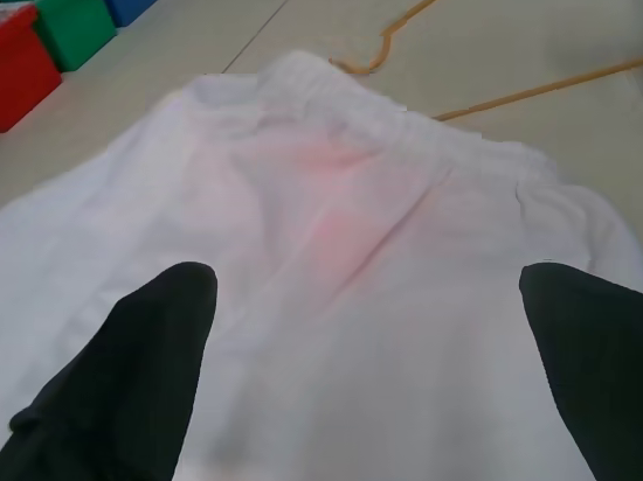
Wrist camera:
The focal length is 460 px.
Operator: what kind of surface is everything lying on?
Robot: A pale, smooth surface with a thin seam
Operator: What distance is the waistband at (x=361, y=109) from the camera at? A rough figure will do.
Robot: 298 millimetres
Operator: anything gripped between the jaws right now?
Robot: No, the jaws are apart and don't appear to be gripping anything.
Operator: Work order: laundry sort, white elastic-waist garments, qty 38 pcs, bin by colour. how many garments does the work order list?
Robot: The work order lists 38 pcs.
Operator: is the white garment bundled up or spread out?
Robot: It's spread out, with some wrinkles.
